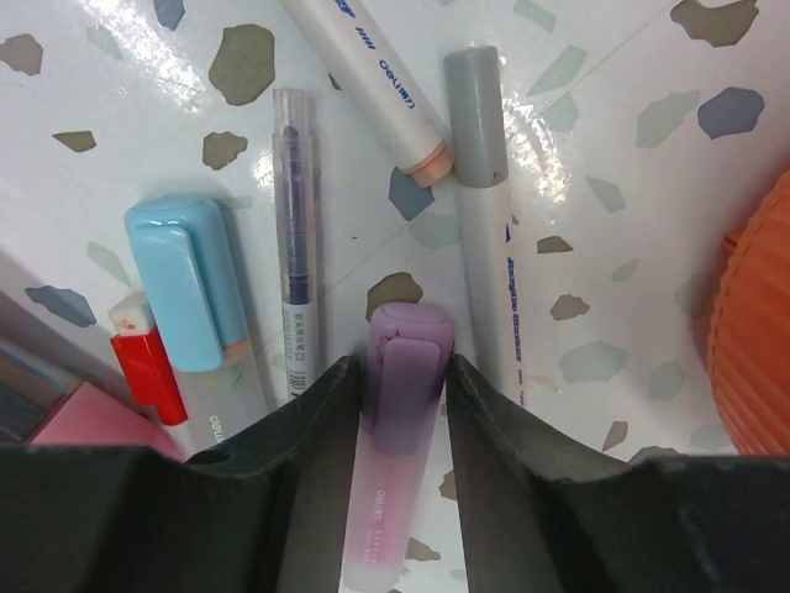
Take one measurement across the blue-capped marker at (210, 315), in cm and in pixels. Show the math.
Actual size ≈ 2.1 cm
Endpoints: (159, 329), (242, 308)
Size in pixels = sqrt((242 - 159)^2 + (329 - 308)^2) = 86 px
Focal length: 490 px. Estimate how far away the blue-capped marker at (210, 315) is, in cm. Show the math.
Depth = focal length * actual size / size in pixels = 490 * 2.1 / 86 = 12.0 cm
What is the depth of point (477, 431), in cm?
8.6
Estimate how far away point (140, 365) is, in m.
0.136
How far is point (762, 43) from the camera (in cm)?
11.3
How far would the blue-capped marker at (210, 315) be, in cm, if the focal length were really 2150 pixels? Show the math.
Depth = focal length * actual size / size in pixels = 2150 * 2.1 / 86 = 52.5 cm
